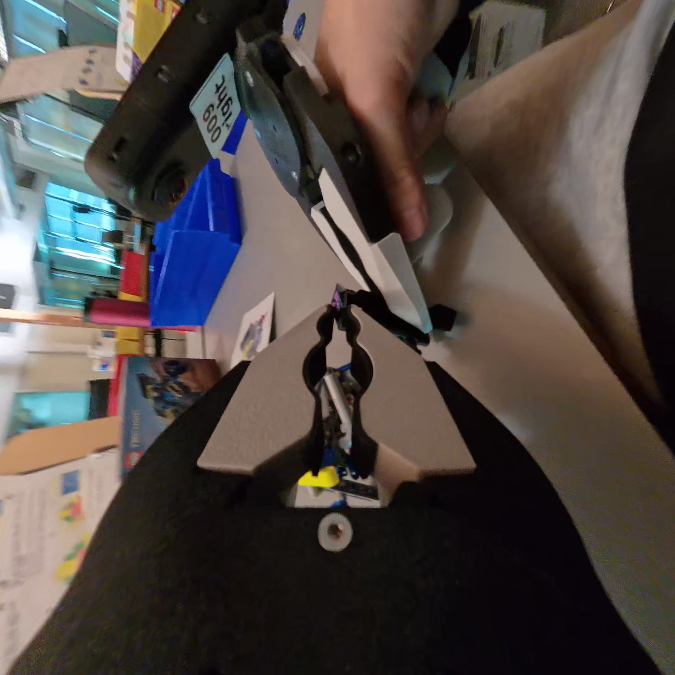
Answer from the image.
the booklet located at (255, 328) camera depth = 38.7 centimeters.
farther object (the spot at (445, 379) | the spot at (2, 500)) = The spot at (2, 500).
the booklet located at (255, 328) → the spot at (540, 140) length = 33.9 centimeters.
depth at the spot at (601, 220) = 14.8 centimeters.
